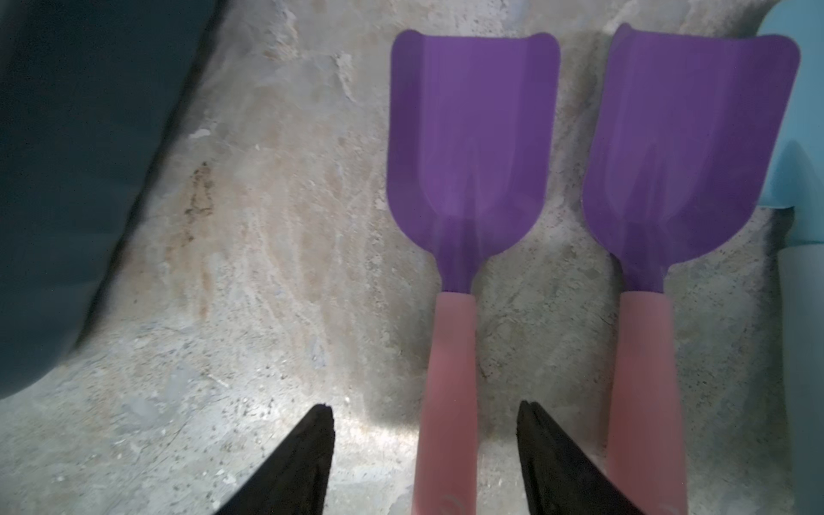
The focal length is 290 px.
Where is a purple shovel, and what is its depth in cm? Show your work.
Position in the image: (693, 102)
Edges: (607, 448), (708, 37)
Apparent span = sqrt((708 - 607)**2 + (448 - 37)**2) = 423 px
Actual span ~ 16.2 cm
Depth = focal length * actual span / apparent span = 290 * 16.2 / 423 = 11.1 cm
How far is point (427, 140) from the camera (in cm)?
13.0
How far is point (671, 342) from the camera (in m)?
0.113
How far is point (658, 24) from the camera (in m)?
0.137
